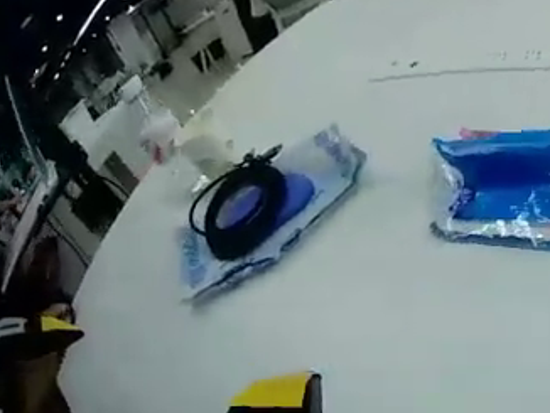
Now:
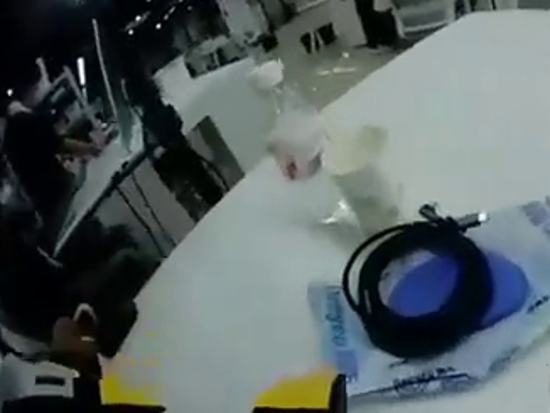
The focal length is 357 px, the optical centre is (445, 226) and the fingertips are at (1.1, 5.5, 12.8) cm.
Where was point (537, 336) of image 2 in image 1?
[313, 218]
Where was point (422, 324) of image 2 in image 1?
[241, 231]
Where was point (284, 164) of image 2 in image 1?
[152, 151]
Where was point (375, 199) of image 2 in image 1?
[210, 160]
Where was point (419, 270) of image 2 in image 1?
[240, 199]
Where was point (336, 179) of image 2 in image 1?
[183, 152]
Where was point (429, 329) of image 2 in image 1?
[246, 234]
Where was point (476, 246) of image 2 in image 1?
[279, 171]
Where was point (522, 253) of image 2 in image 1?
[310, 168]
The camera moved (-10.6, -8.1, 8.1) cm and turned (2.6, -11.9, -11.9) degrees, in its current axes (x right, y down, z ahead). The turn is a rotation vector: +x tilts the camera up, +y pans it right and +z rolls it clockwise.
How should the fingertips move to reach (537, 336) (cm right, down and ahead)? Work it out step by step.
In image 1: (313, 218)
Lens distortion: too large to triangulate
Depth by eye ≈ 22.0 cm
Right of the camera ≈ 6.0 cm
Down from the camera ≈ 7.2 cm
From the fingertips = (right, down, depth) − fingertips = (6.0, 7.2, 22.0) − (1.1, 5.5, 12.8) = (4.9, 1.7, 9.2) cm
If I closed now, would that point be between the fingertips? no
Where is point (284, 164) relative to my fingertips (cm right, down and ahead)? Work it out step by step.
In image 1: (152, 151)
Lens distortion: too large to triangulate
Depth by eye ≈ 30.7 cm
Right of the camera ≈ -15.1 cm
Down from the camera ≈ -5.8 cm
From the fingertips = (right, down, depth) − fingertips = (-15.1, -5.8, 30.7) − (1.1, 5.5, 12.8) = (-16.2, -11.3, 17.9) cm
If I closed now, would that point be between the fingertips? no
